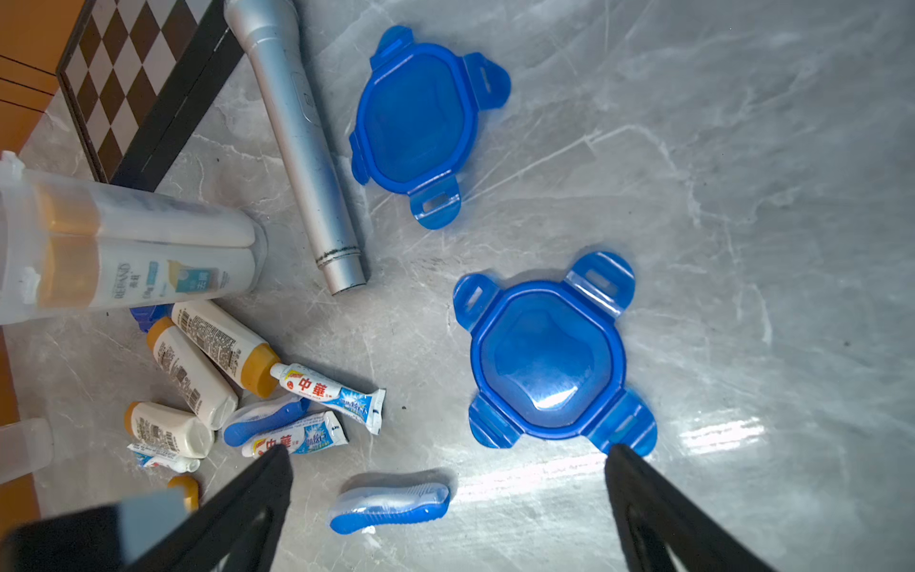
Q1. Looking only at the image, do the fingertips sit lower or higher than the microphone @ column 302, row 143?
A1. lower

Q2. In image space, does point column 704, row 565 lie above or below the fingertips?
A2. below

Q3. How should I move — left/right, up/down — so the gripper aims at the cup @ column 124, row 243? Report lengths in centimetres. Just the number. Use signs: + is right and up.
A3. [-20.4, +1.7]

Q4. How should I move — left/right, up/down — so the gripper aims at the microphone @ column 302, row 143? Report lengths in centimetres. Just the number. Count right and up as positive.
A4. [-10.2, +6.7]

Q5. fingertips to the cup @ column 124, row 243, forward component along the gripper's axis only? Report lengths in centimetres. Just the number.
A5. 12.4

